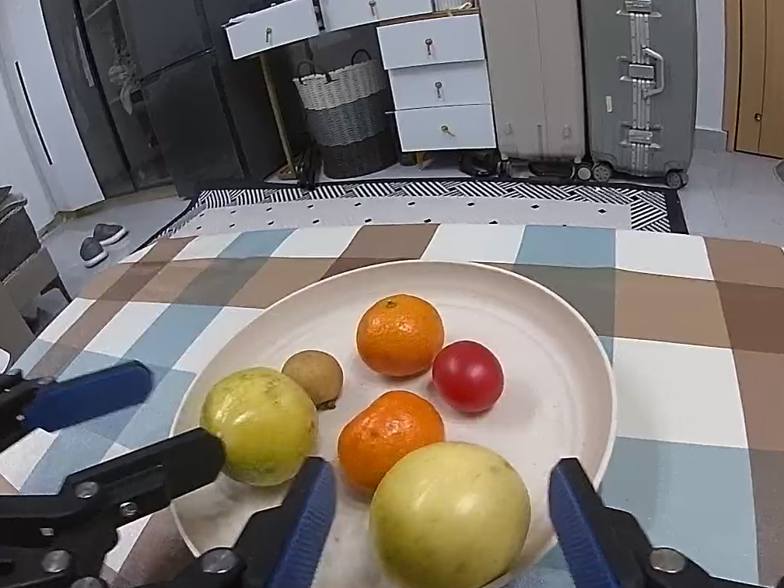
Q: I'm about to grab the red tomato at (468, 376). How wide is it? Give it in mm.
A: Best guess: 32 millimetres.
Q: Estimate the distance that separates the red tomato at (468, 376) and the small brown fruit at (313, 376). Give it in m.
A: Approximately 0.071 metres.
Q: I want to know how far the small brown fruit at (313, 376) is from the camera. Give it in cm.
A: I'd estimate 21.1 centimetres.
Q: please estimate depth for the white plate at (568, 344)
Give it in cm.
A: 21.4 centimetres.
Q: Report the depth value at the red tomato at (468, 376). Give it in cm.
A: I'd say 19.6 centimetres.
